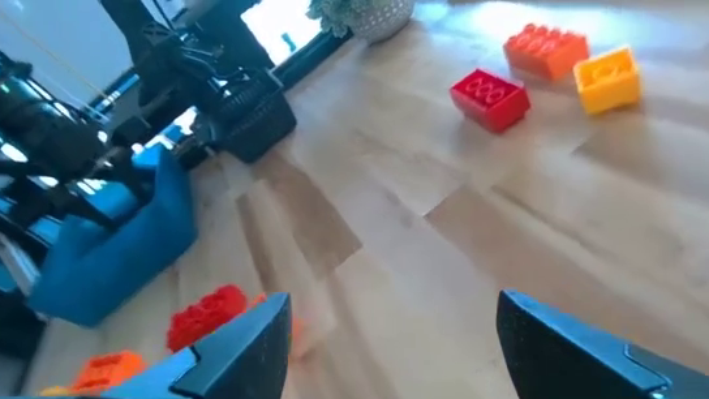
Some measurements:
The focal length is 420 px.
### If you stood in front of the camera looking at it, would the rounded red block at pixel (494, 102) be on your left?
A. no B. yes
B. yes

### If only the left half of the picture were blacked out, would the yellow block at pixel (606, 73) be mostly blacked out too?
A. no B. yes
A. no

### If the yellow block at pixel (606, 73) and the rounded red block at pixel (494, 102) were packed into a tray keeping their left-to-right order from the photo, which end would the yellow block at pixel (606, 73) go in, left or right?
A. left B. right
B. right

